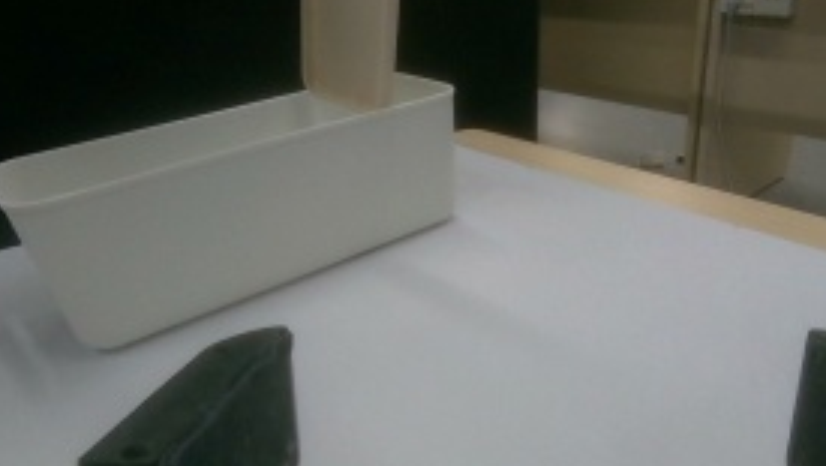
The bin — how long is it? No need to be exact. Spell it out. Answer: twenty-six centimetres
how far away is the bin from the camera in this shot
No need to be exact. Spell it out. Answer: thirty-seven centimetres
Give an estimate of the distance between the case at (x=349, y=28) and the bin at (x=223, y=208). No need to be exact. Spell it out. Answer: fourteen centimetres
